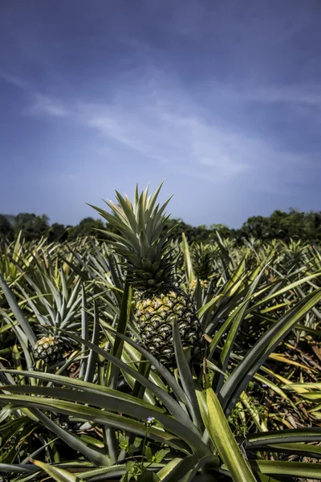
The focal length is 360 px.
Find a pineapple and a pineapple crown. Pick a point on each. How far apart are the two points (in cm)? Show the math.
Pineapple: at (152, 275), depth ≈ 66.6 cm
Pineapple crown: at (141, 238), depth ≈ 63.4 cm
Offset in the image plane ≈ 7.0 cm
Depth offset = 66.6 - 63.4 = 3.2 cm
Distance = √(offset in the image plane² + depth offset²) = √(7.0² + 3.2²) = 7.7 cm
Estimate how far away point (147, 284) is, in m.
0.67
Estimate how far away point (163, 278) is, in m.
0.68
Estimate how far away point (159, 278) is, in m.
0.67
